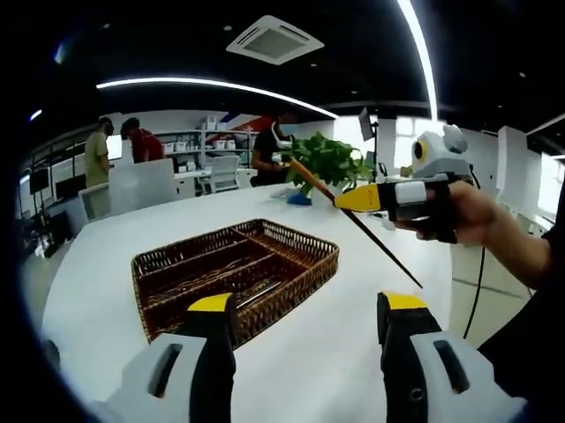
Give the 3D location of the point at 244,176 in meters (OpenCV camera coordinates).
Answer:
(-0.867, -0.632, 2.825)

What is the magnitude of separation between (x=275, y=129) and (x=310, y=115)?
4.13m

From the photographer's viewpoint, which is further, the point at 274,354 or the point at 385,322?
the point at 274,354

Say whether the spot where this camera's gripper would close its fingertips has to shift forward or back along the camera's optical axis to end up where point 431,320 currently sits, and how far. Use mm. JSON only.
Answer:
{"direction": "back", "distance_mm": 62}

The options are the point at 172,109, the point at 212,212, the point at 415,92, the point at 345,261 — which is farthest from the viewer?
the point at 172,109

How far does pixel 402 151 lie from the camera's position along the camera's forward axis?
13.698 ft

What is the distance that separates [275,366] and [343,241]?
0.38 metres

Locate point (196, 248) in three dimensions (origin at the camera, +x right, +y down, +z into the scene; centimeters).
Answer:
(-22.4, 7.1, 36.0)

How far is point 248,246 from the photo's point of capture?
38.1cm

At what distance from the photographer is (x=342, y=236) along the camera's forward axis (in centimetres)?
52.7

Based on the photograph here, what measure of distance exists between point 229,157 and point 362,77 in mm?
2762

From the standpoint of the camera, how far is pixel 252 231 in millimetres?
480

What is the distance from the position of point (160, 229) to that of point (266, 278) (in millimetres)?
462

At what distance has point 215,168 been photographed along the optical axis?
7.667ft

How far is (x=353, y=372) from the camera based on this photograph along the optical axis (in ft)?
0.50

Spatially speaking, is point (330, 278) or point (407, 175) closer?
point (330, 278)

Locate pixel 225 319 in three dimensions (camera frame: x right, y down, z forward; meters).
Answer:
(-0.037, 0.052, 0.078)

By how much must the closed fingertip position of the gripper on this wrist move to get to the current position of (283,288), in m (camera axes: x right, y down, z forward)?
(-0.017, 0.045, 0.109)

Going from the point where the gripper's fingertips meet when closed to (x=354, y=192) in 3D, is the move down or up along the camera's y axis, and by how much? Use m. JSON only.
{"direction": "up", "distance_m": 0.076}

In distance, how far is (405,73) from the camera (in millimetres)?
2060

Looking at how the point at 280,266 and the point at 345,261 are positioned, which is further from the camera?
the point at 345,261

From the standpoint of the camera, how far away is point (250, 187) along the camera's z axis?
2.88m

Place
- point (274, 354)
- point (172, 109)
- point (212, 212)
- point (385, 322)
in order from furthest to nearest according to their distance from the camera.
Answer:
point (172, 109), point (212, 212), point (274, 354), point (385, 322)

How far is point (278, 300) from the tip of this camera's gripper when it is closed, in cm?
12.4

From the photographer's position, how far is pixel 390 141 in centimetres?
432.4

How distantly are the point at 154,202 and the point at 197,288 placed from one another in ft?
3.07

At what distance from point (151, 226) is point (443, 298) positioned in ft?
2.83
